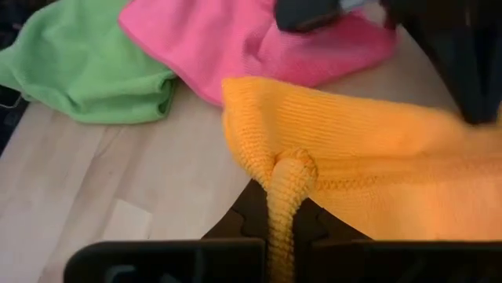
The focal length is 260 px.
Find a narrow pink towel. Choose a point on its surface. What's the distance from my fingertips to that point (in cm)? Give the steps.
Where the fingertips would meet: at (275, 186), depth ≈ 10.9 cm
Narrow pink towel: at (216, 39), depth ≈ 21.9 cm
Ahead = object depth − fingertip depth = 21.9 − 10.9 = 11.0 cm
Right of the fingertips ≈ -4.0 cm
Down from the fingertips ≈ -10.7 cm
Total distance = √(ahead² + right² + down²) = √(11.0² + (-4.0)² + (-10.7)²) = 15.9 cm
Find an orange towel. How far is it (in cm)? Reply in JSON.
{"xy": [391, 163], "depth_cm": 14.3}
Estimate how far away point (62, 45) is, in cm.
27.7
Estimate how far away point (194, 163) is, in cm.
20.1
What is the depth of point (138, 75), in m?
0.243
